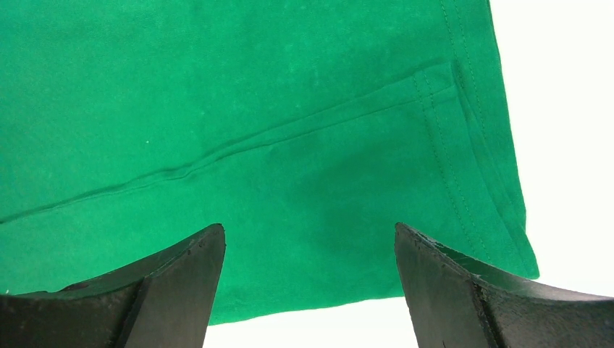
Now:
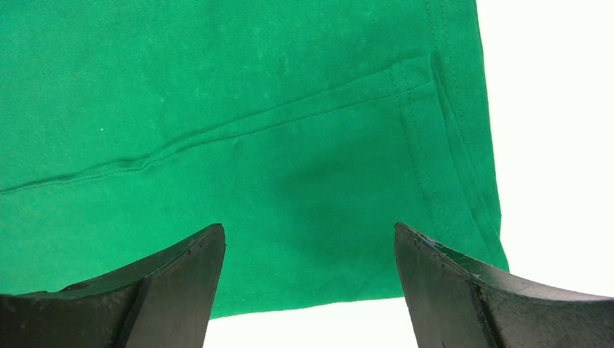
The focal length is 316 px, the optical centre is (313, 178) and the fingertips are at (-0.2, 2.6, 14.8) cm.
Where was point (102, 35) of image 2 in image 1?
[150, 57]
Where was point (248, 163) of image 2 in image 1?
[282, 168]
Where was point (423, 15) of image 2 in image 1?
[442, 27]
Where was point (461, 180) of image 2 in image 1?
[485, 178]
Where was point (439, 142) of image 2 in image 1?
[462, 142]
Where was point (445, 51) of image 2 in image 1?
[464, 59]
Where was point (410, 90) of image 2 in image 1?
[433, 95]
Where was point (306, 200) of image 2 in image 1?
[337, 202]
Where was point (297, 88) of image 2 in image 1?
[326, 98]
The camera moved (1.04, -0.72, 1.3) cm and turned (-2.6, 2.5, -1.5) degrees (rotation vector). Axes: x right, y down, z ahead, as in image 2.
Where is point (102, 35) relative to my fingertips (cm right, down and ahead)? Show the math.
Same point in image 1: (150, 57)
Lens distortion: small
Corrected for the turn = (150, 57) rotated by (2.6, -2.5, 1.5) degrees = (132, 32)
Disparity in x = 132 − 102 = 30 px
Pixels from centre = 132 − 313 = -181 px
Depth = (focal length × move right − pixels from centre × move ahead) / disparity = (316 × 1.04 − (-181) × 1.3) / 30 = (328.64 − (-235.3)) / 30 = 563.94 / 30 = 18.8 cm
Right of the camera ≈ -12.7 cm
Down from the camera ≈ -8.6 cm
From the fingertips = (right, down, depth) − fingertips = (-12.7, -8.6, 18.8) − (-0.2, 2.6, 14.8) = (-12.5, -11.2, 4.0) cm
Between the fingers? no
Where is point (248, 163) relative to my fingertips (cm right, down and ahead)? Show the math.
Same point in image 1: (282, 168)
Lens distortion: small
Corrected for the turn = (282, 168) rotated by (2.6, -2.5, 1.5) degrees = (268, 153)
Disparity in x = 268 − 248 = 20 px
Pixels from centre = 268 − 313 = -45 px
Depth = (focal length × move right − pixels from centre × move ahead) / disparity = (316 × 1.04 − (-45) × 1.3) / 20 = (328.64 − (-58.5)) / 20 = 387.14 / 20 = 19.4 cm
Right of the camera = (x − centre x) × depth / focal length = (248 − 313) × 19.4 / 316 = -4.0 cm
Down from the camera = (y − centre y) × depth / focal length = (163 − 178) × 19.4 / 316 = -0.9 cm
From the fingertips = (right, down, depth) − fingertips = (-4.0, -0.9, 19.4) − (-0.2, 2.6, 14.8) = (-3.8, -3.5, 4.6) cm
Between the fingers? no
